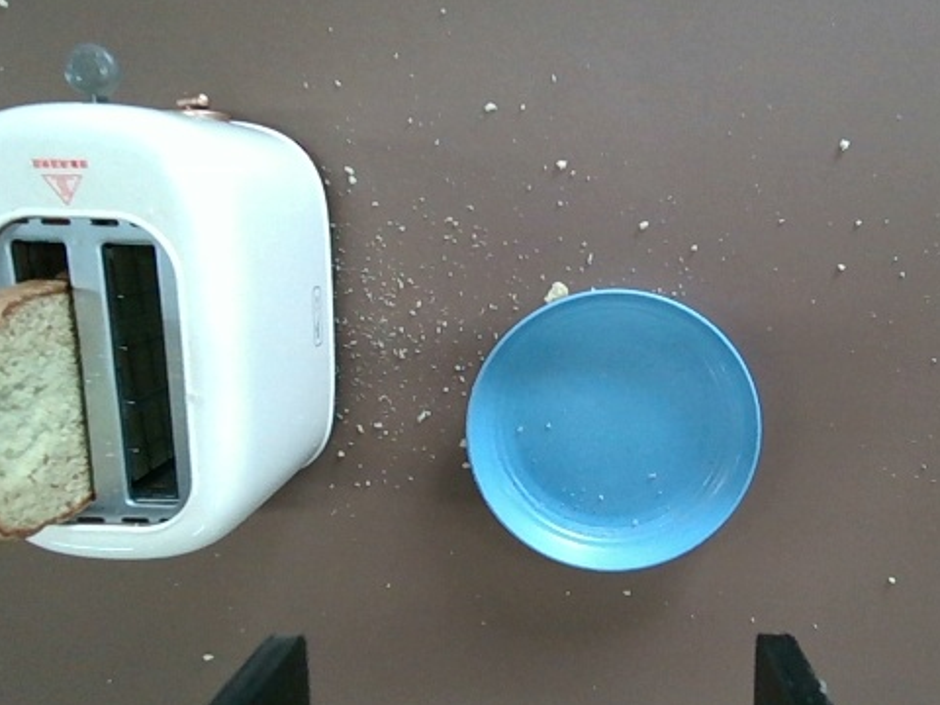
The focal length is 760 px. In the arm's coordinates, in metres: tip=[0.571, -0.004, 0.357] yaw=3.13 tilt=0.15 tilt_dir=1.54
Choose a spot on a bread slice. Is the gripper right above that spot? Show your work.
Bread slice: at (20, 474)
Spot straight below the gripper: (567, 332)
Error right in the picture ≈ -0.236 m
Error up in the picture ≈ -0.021 m
Picture right, in the arm's axes = (cos(yaw), sin(yaw)) = (cos(3.13), sin(3.13)) = (-1.000, 0.012)
Picture up, in the arm's axes = (-sin(yaw), cos(yaw)) = (-0.012, -1.000)
Move = error right × picture right + error up × picture up = -0.236 × (-1.000, 0.012) + (-0.021) × (-0.012, -1.000) = (0.236, 0.018) m
Goal = tip + move = (0.571, -0.004) + (0.236, 0.018) = (0.807, 0.014) m
Distance to move = √(0.236² + 0.018²) = 0.237 m
Lined up (within 0.02 m)? 0.237 ≥ 0.02, so no
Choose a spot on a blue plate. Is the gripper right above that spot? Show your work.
Blue plate: at (611, 414)
Spot straight below the gripper: (567, 332)
Error right in the picture ≈ 0.029 m
Error up in the picture ≈ -0.060 m
Picture right, in the arm's axes = (cos(yaw), sin(yaw)) = (cos(3.13), sin(3.13)) = (-1.000, 0.012)
Picture up, in the arm's axes = (-sin(yaw), cos(yaw)) = (-0.012, -1.000)
Move = error right × picture right + error up × picture up = 0.029 × (-1.000, 0.012) + (-0.060) × (-0.012, -1.000) = (-0.028, 0.060) m
Goal = tip + move = (0.571, -0.004) + (-0.028, 0.060) = (0.543, 0.056) m
Distance to move = √((-0.028)² + 0.060²) = 0.066 m
Lined up (within 0.02 m)? 0.066 ≥ 0.02, so no
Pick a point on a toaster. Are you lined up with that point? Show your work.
Toaster: at (181, 220)
Spot straight below the gripper: (567, 332)
Error right in the picture ≈ -0.170 m
Error up in the picture ≈ 0.085 m
Picture right, in the arm's axes = (cos(yaw), sin(yaw)) = (cos(3.13), sin(3.13)) = (-1.000, 0.012)
Picture up, in the arm's axes = (-sin(yaw), cos(yaw)) = (-0.012, -1.000)
Move = error right × picture right + error up × picture up = -0.170 × (-1.000, 0.012) + 0.085 × (-0.012, -1.000) = (0.169, -0.087) m
Goal = tip + move = (0.571, -0.004) + (0.169, -0.087) = (0.740, -0.091) m
Distance to move = √(0.169² + (-0.087)²) = 0.190 m
Lined up (within 0.02 m)? 0.190 ≥ 0.02, so no
